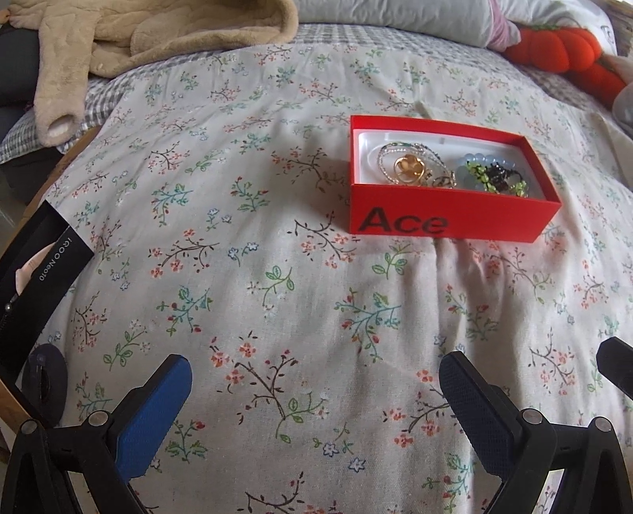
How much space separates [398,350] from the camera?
0.596 ft

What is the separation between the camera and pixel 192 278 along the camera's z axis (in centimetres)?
20.9

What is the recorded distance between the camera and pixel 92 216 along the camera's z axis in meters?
0.262

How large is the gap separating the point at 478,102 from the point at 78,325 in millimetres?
599

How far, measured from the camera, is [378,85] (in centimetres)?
37.7

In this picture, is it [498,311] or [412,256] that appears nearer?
[498,311]

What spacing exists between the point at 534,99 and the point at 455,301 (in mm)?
467

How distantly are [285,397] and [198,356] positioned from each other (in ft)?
0.215

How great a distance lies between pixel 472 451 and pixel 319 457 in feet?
0.321

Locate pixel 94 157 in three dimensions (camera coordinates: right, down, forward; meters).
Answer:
(-0.354, -0.173, 0.335)

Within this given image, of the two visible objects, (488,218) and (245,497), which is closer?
(245,497)

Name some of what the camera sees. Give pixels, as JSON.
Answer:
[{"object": "beige fleece garment", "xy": [131, 35]}, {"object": "black box lid", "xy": [35, 285]}]

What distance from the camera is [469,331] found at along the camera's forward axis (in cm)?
18.7

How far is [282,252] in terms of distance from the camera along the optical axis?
220 mm

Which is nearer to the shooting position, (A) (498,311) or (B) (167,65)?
(A) (498,311)

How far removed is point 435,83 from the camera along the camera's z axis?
0.372 metres

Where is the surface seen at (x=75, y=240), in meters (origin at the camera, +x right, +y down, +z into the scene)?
(-0.239, -0.026, 0.212)

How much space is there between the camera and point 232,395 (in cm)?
16.5
